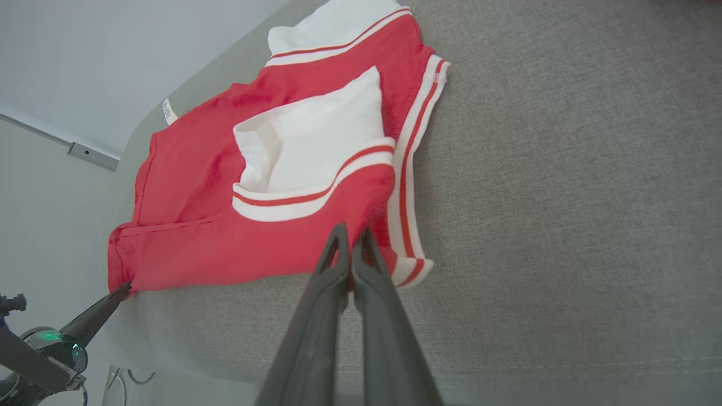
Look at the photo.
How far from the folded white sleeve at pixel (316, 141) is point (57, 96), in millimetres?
Just about 991 mm.
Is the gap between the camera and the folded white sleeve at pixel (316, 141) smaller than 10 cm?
No
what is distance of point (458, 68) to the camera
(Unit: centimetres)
I'd estimate 18.5 cm.
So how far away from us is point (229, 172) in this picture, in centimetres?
I'd estimate 27.5 cm.
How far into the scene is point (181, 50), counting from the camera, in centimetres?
Approximately 61.8 cm.
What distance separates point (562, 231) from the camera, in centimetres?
14.0 cm, roughly.
